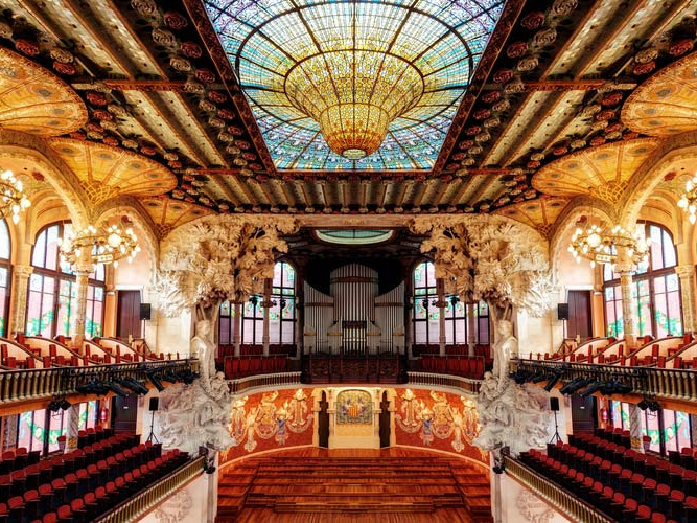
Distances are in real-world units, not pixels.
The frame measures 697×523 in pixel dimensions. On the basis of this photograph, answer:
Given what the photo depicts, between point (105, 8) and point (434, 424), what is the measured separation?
20.6 meters

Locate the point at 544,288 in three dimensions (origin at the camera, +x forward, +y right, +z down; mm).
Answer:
(18771, 6818, 924)

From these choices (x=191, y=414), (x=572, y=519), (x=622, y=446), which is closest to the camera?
(x=572, y=519)

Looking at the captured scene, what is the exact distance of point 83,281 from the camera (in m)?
14.6

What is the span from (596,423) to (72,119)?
18.9 m

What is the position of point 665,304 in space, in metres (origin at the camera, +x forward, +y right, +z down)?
(17.79, 10.44, 1.43)

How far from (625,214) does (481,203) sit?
531 centimetres

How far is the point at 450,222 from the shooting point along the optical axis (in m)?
19.3

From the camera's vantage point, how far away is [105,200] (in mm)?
14791

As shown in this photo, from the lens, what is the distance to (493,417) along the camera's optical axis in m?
17.8

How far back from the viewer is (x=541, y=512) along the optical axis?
15.3 metres

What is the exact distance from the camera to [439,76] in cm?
962

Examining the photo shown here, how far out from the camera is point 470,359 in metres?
20.6

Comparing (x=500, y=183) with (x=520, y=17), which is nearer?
(x=520, y=17)

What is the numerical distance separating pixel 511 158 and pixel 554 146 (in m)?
1.12

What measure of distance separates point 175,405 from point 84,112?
34.3 ft

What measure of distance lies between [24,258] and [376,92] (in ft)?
44.6

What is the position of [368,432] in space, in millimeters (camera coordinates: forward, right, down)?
(24694, 910, 7768)

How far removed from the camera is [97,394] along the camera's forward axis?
12132mm

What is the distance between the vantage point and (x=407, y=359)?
24.5 meters

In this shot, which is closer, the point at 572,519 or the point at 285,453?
the point at 572,519

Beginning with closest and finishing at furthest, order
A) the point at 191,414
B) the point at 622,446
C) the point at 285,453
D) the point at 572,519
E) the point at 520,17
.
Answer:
the point at 520,17 < the point at 572,519 < the point at 622,446 < the point at 191,414 < the point at 285,453

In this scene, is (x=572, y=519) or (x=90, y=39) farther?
(x=572, y=519)
